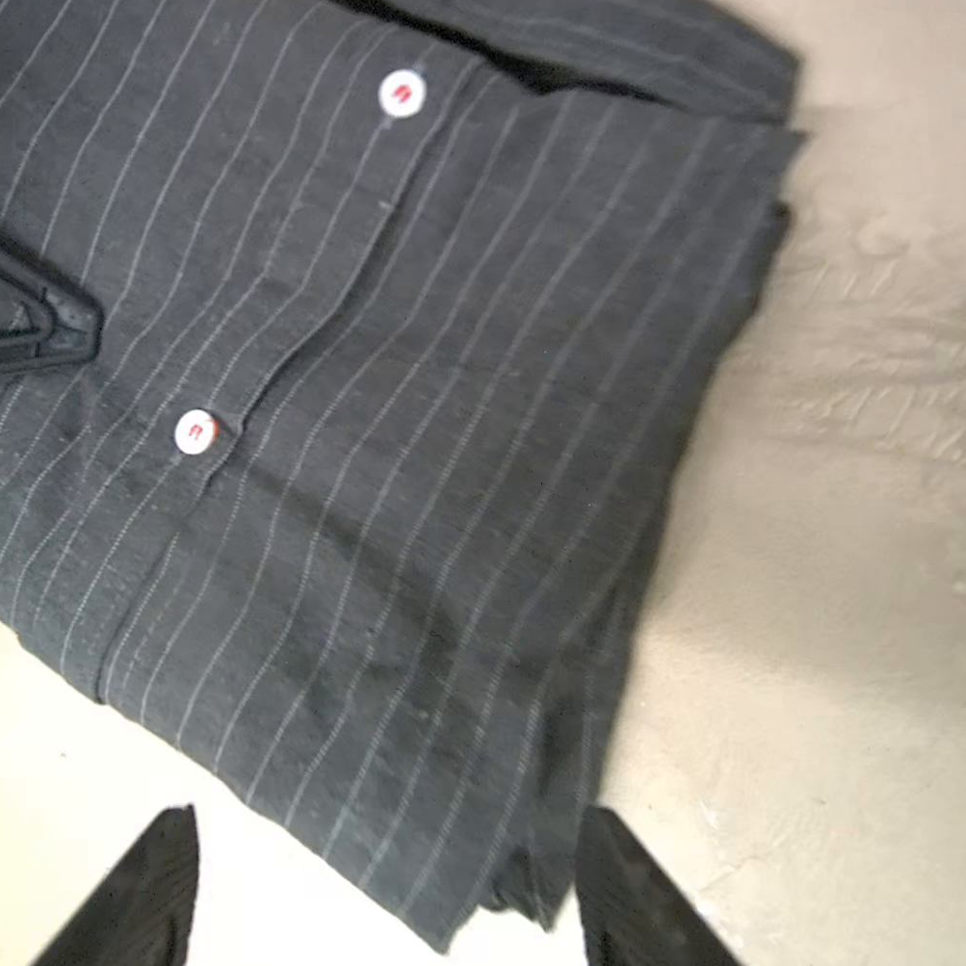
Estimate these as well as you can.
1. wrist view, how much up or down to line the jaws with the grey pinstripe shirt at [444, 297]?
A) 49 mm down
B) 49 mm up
B
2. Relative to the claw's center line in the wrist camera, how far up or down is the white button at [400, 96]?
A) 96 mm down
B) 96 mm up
B
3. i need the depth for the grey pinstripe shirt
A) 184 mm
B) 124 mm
A
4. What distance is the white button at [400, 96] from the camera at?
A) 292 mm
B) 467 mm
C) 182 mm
C
